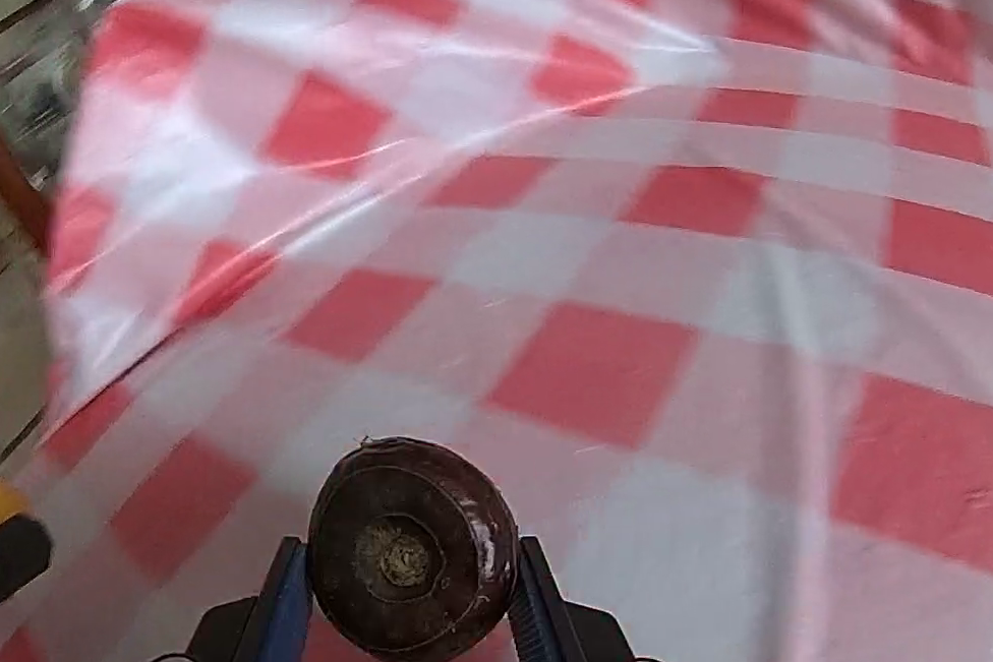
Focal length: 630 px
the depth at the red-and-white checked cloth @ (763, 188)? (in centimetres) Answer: About 23.2 centimetres.
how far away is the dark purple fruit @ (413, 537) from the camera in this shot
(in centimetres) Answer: About 11.1 centimetres.
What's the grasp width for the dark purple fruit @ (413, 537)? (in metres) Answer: About 0.041 metres.
